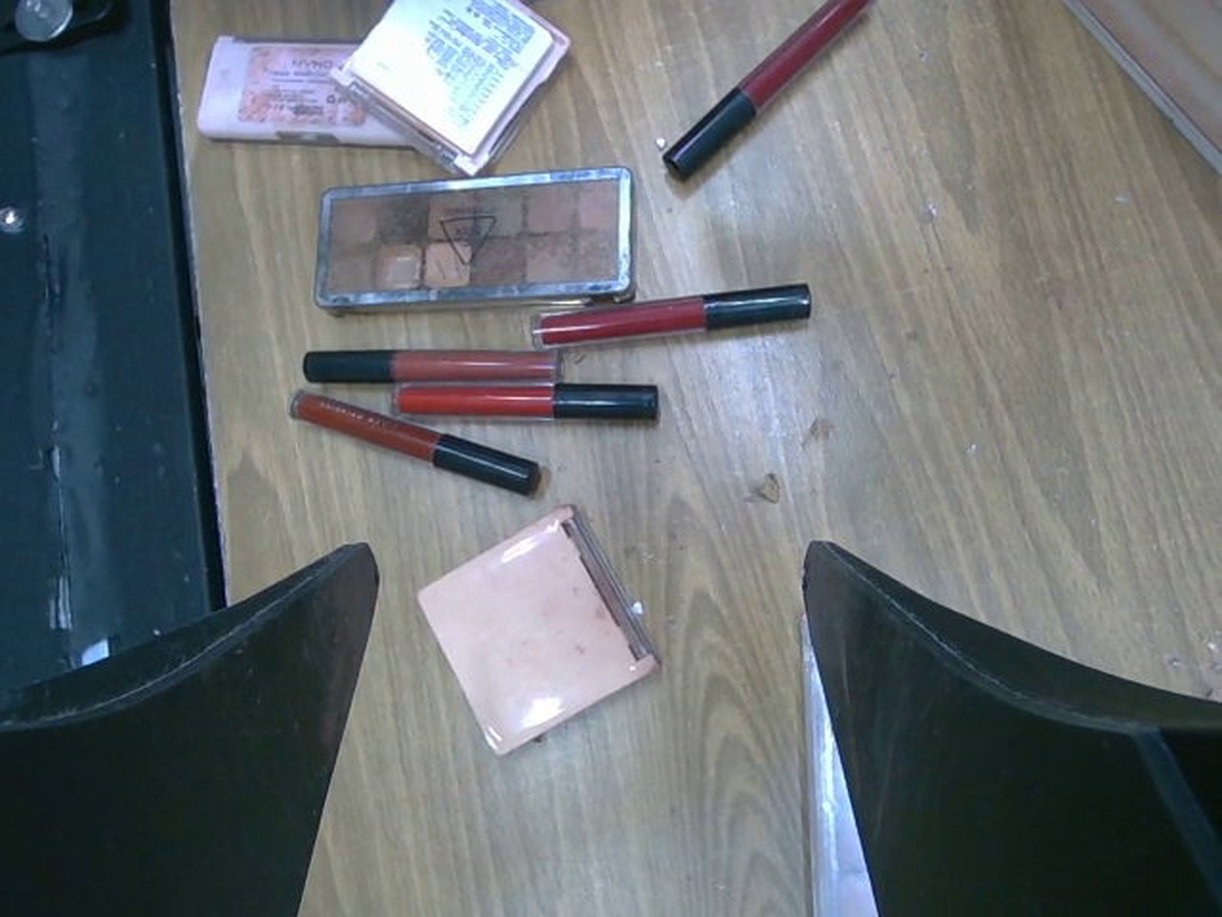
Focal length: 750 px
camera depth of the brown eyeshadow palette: 30 cm
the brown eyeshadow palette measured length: 13 cm
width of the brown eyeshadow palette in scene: 5 cm
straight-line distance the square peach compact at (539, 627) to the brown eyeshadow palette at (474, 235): 15 cm
